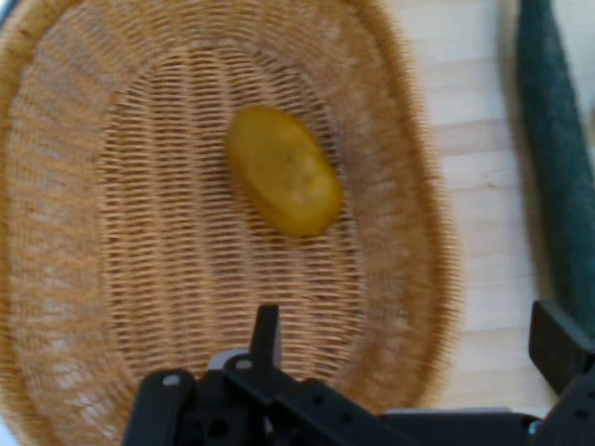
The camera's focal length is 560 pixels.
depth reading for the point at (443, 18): 41.8 cm
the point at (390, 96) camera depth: 34.9 cm
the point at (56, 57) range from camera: 37.9 cm
